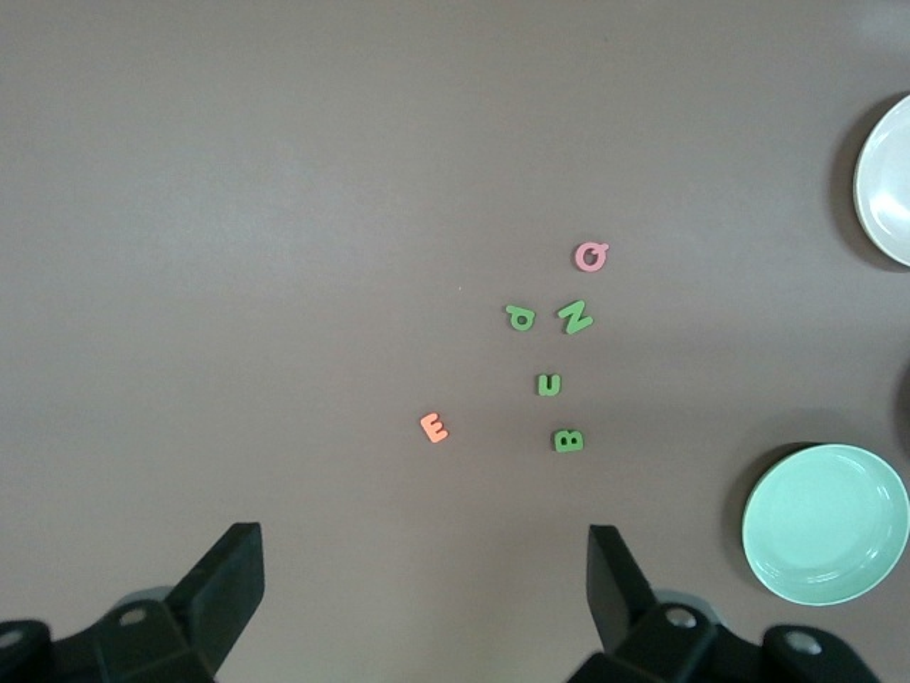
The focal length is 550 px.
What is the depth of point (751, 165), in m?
0.610
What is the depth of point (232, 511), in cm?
64.6
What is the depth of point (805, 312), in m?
0.633
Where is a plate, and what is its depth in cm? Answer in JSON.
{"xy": [826, 520], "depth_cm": 66.2}
